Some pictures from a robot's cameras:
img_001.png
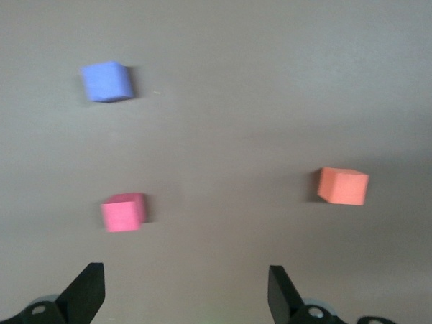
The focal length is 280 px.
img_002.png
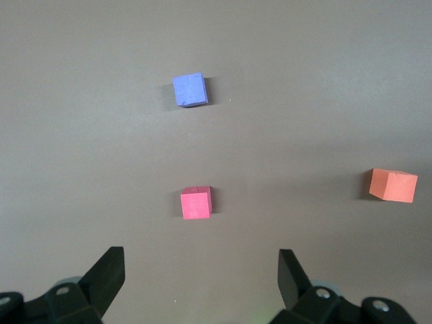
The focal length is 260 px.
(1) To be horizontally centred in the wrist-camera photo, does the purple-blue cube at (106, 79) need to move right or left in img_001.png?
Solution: Right.
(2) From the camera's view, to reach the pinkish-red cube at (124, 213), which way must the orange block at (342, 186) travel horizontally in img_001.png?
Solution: Left.
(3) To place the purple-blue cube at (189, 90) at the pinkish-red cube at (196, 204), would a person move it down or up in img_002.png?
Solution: Down.
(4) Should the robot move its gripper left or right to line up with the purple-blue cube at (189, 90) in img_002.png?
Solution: Left.
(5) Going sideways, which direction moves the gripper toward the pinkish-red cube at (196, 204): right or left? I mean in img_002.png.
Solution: Left.
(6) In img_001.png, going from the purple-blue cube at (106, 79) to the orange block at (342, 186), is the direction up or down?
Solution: Down.
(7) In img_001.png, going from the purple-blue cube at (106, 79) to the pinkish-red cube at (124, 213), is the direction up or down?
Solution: Down.
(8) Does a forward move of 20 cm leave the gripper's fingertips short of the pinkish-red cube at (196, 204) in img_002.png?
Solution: Yes.
